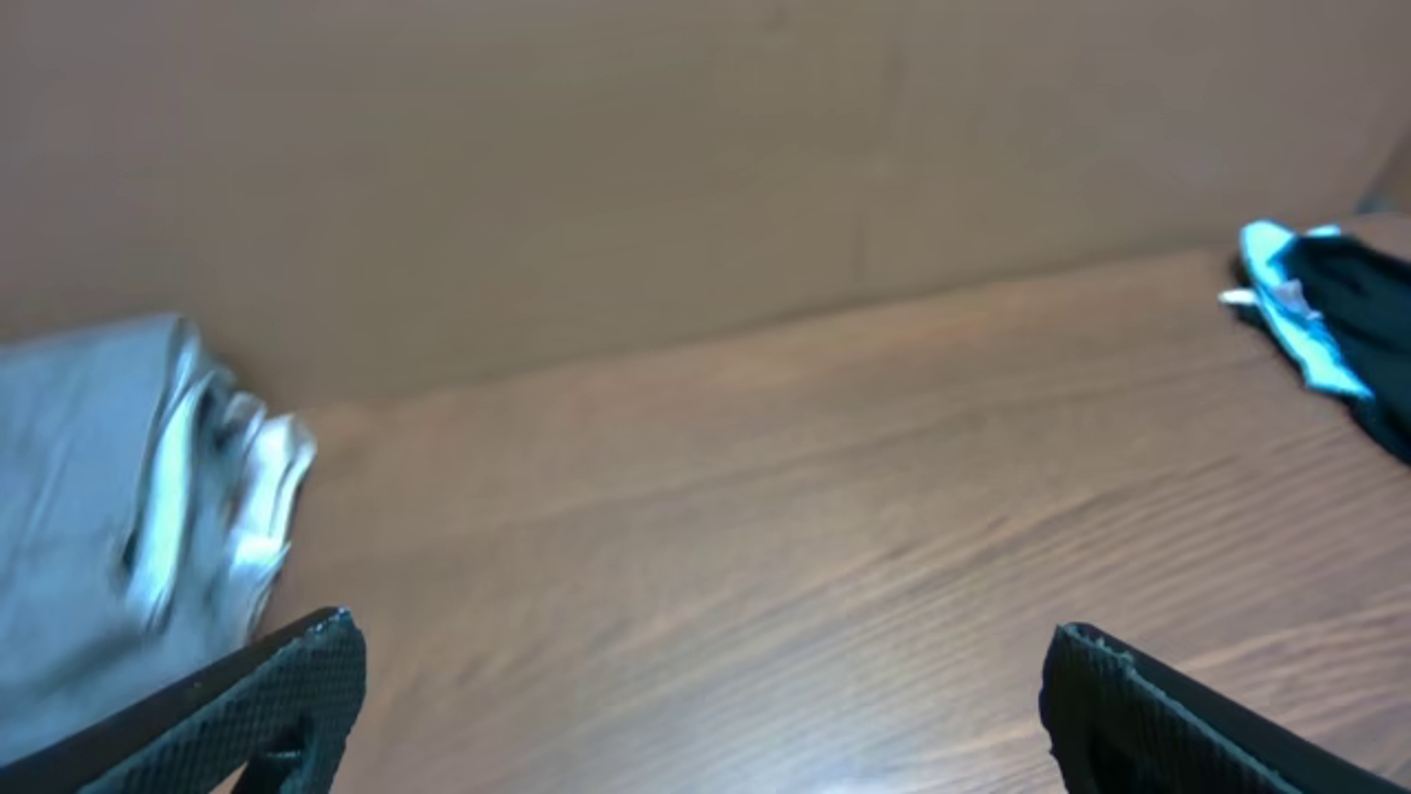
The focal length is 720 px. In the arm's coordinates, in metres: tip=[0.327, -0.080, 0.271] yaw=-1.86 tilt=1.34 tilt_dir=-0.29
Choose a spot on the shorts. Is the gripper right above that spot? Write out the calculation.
Shorts: pixel (89, 508)
Spot straight below the gripper: below the picture
Gap right in the picture ≈ -0.283 m
Gap up in the picture ≈ 0.165 m
Picture right, in the arm's axes = (cos(yaw), sin(yaw)) = (cos(-1.86), sin(-1.86)) = (-0.285, -0.958)
Picture up, in the arm's axes = (-sin(yaw), cos(yaw)) = (0.958, -0.285)
Move = gap right · picture right + gap up · picture up = -0.283 · (-0.285, -0.958) + 0.165 · (0.958, -0.285) = (0.239, 0.224) m
Target = tip + move = (0.327, -0.080) + (0.239, 0.224) = (0.566, 0.144) m
Distance to move = √(0.239² + 0.224²) = 0.328 m
Lined up (within 0.02 m)? 0.328 ≥ 0.02, so no
